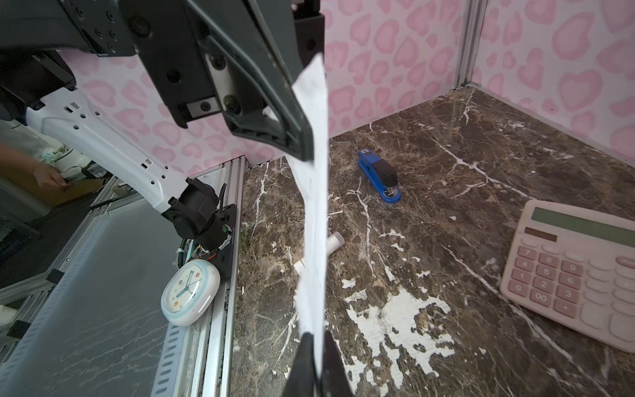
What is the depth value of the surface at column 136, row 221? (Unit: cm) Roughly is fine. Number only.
66
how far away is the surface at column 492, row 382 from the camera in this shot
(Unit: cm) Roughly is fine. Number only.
25
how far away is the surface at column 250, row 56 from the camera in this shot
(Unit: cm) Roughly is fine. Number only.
8
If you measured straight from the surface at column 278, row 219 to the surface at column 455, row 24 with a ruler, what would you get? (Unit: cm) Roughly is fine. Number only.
68
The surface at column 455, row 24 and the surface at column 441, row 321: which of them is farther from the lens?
surface at column 455, row 24
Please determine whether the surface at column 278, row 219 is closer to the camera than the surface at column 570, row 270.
no
